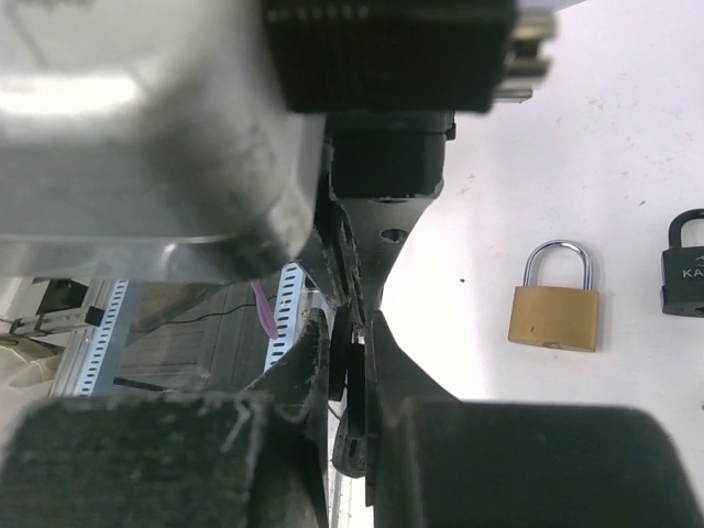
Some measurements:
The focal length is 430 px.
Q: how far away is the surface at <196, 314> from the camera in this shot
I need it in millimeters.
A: I'd say 870 mm.
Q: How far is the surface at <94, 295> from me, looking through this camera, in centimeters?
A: Depth: 76.2 cm.
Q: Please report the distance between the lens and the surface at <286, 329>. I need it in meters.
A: It's roughly 0.515 m from the lens.
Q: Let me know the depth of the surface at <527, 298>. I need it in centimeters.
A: Estimated at 37.4 cm.
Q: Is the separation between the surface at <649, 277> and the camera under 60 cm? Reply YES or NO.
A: YES
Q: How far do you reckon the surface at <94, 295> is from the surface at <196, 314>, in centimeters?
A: Best guess: 18.7 cm.
